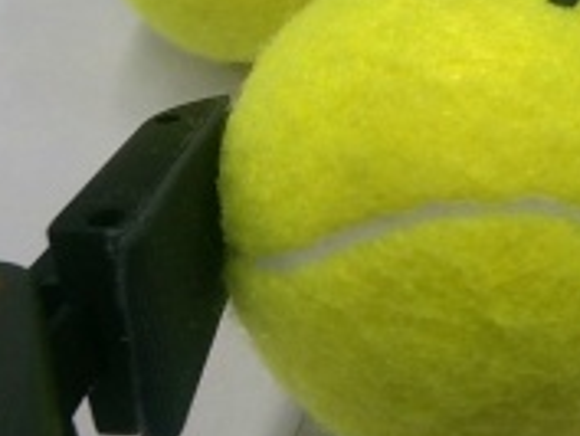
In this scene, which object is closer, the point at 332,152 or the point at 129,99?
the point at 332,152

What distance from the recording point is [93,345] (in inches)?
3.13

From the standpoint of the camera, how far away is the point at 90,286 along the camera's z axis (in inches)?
3.06

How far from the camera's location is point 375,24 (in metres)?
0.064

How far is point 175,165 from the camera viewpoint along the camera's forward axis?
86mm

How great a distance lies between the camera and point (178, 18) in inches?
6.06

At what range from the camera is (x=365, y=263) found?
0.206 feet

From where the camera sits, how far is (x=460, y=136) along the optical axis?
0.057 metres

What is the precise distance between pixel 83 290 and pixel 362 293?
0.031m

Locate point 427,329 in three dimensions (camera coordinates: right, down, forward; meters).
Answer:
(0.012, 0.010, 0.061)

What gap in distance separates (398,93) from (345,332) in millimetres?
22

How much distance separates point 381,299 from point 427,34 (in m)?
0.023

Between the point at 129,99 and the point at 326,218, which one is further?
the point at 129,99

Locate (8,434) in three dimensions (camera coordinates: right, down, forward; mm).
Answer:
(-21, 17, 60)

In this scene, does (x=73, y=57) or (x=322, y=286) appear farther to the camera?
(x=73, y=57)

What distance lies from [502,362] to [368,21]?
3.3 cm

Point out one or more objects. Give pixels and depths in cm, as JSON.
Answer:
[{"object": "held tennis ball", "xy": [476, 201], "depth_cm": 5.7}]

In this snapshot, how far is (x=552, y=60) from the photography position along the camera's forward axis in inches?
2.27
